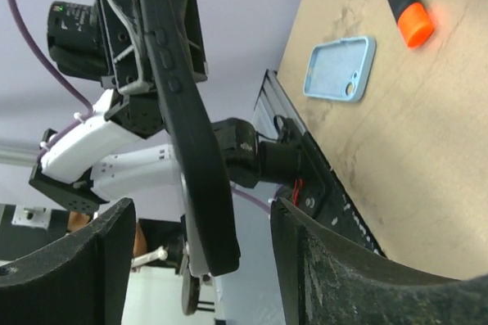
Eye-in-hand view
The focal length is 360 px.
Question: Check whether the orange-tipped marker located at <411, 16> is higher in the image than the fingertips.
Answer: yes

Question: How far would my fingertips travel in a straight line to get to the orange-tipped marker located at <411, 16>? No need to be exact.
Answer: approx 30 cm

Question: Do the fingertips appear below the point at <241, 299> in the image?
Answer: no

